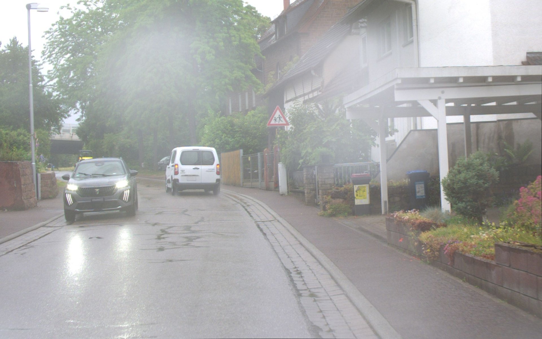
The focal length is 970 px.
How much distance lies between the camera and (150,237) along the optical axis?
17.9 metres

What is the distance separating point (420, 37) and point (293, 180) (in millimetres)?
7146

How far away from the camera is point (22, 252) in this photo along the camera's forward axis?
1612 cm

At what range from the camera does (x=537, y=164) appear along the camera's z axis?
22.4m

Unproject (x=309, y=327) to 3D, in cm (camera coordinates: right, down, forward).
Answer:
(36, 142, 855)

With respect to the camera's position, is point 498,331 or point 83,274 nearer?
point 498,331

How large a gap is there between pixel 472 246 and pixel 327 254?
3.50m

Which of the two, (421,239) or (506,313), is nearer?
(506,313)

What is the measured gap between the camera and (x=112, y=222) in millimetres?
24338

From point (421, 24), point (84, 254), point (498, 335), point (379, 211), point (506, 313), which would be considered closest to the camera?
point (498, 335)

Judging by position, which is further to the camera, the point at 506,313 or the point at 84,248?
the point at 84,248

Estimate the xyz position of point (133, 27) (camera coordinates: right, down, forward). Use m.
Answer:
(-10.20, -10.31, 72.70)

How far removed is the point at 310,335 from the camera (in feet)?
26.9

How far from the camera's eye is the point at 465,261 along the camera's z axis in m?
10.7

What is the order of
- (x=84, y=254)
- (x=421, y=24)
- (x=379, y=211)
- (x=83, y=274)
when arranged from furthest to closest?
(x=421, y=24) > (x=379, y=211) > (x=84, y=254) > (x=83, y=274)

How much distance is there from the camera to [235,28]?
195ft

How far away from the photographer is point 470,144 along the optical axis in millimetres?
22532

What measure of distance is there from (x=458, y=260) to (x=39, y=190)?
2128cm

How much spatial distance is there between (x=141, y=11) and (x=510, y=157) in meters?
50.8

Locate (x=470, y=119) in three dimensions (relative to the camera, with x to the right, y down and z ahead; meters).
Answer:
(5.41, -1.23, 26.00)

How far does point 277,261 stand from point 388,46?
1864 cm

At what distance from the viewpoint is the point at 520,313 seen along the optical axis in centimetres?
853

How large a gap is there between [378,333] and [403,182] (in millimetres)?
14609
